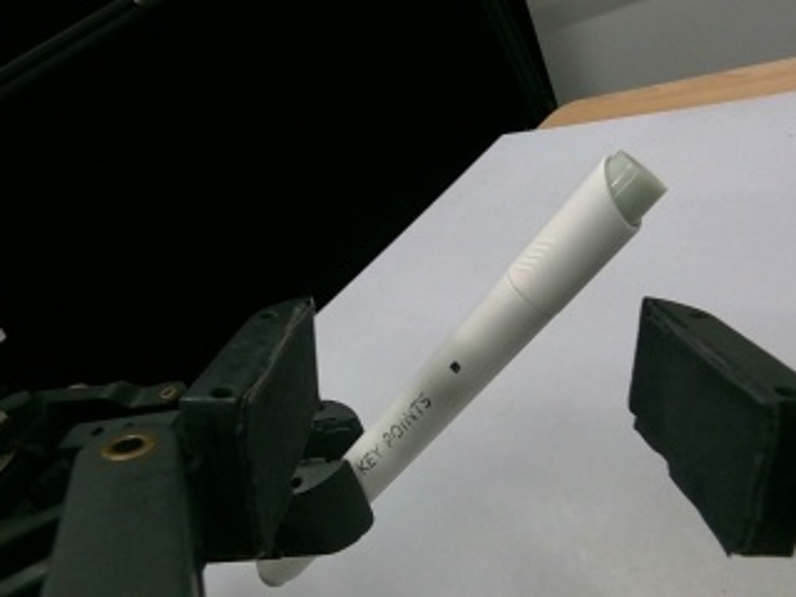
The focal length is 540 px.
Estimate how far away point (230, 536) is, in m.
0.072
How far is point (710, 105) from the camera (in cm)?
40.7
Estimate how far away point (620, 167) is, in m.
0.084
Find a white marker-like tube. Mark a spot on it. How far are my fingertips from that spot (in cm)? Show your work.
Where the fingertips would meet: pixel (469, 329), depth ≈ 11.2 cm
White marker-like tube: pixel (593, 225), depth ≈ 8.6 cm
Forward = object depth - fingertip depth = 8.6 - 11.2 = -2.6 cm
Right of the fingertips ≈ 1.8 cm
Down from the fingertips ≈ -1.8 cm
Total distance = √(forward² + right² + down²) = √((-2.6)² + 1.8² + (-1.8)²) = 3.6 cm
